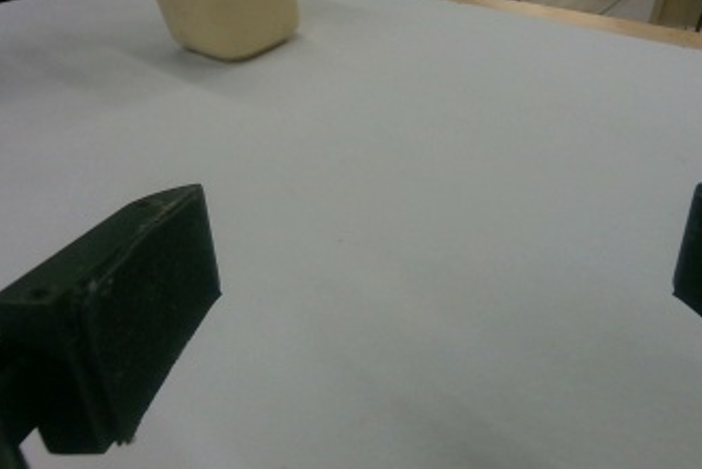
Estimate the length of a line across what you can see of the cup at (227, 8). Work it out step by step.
Real size ≈ 10.0 cm
Endpoints: (159, 8), (296, 8)
Size in pixels = 296 − 159 = 137 px
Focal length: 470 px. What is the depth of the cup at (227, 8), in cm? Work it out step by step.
Depth = focal length × real size / size in pixels = 470 × 10.0 / 137 = 34.3 cm
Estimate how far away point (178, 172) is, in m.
0.247
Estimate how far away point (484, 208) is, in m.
0.217
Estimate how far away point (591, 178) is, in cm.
23.3
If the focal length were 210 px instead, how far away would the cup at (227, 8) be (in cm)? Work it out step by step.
Depth = focal length × real size / size in pixels = 210 × 10.0 / 137 = 15.3 cm
